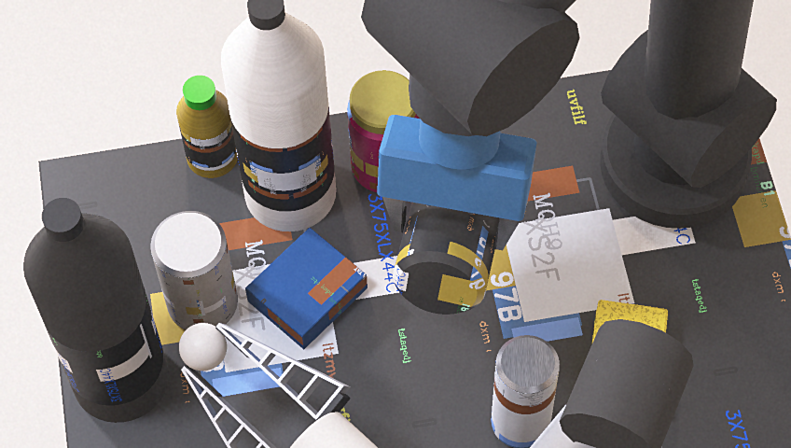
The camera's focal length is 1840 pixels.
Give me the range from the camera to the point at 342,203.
approx. 176 cm
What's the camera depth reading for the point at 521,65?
approx. 129 cm
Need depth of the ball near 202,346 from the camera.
approx. 151 cm
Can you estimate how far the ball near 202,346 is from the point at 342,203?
approx. 30 cm
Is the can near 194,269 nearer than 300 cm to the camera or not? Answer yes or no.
yes
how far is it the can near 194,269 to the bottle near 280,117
approx. 15 cm
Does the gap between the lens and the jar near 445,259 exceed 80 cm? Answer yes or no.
yes
